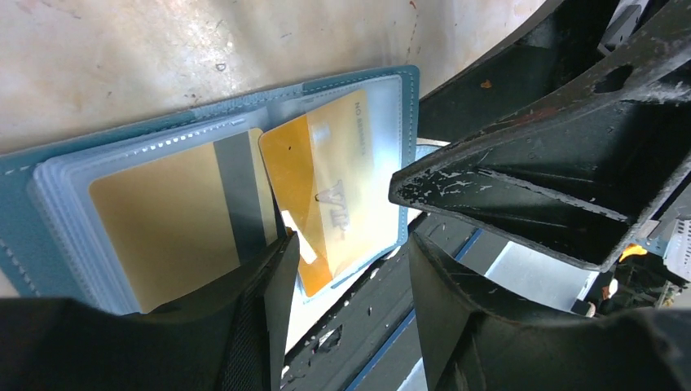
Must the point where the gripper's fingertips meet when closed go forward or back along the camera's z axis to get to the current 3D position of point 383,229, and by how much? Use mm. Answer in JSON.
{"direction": "forward", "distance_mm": 43}

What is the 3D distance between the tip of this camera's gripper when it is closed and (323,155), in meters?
0.04

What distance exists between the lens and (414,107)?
0.563ft

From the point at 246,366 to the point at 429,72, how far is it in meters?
0.16

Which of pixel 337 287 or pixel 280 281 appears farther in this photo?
pixel 337 287

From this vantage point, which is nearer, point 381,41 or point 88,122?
point 88,122

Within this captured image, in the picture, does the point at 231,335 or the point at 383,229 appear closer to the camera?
the point at 231,335

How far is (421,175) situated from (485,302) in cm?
6.3

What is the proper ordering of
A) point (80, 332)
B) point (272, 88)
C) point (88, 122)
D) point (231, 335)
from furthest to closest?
point (272, 88)
point (88, 122)
point (231, 335)
point (80, 332)

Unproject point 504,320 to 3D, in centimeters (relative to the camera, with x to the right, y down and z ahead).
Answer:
(2.6, 2.1, 5.9)

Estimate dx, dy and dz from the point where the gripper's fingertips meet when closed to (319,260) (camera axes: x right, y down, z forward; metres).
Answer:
(-0.015, 0.011, 0.016)

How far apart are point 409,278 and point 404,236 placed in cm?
4.2

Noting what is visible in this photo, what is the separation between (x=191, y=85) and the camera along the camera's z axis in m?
0.11

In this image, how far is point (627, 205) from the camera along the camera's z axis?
11.1cm

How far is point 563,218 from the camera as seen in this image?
0.13 meters

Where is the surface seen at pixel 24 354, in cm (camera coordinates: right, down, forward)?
(-2.9, 1.4, 3.1)

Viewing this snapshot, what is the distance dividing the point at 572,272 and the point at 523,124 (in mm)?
563

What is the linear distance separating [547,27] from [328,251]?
13.4cm

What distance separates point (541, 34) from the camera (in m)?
0.14

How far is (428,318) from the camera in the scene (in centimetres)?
10.6

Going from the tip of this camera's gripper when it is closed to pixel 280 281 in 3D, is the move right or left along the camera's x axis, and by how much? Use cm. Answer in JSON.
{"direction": "left", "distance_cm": 2.3}

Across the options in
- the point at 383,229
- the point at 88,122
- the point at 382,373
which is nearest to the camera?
the point at 88,122

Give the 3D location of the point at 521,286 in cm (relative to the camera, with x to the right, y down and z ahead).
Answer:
(19.4, 10.4, 40.0)

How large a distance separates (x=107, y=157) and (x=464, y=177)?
11.4 centimetres

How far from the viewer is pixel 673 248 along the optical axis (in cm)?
63.7

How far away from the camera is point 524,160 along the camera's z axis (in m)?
0.12

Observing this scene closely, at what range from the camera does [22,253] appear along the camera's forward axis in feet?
0.31
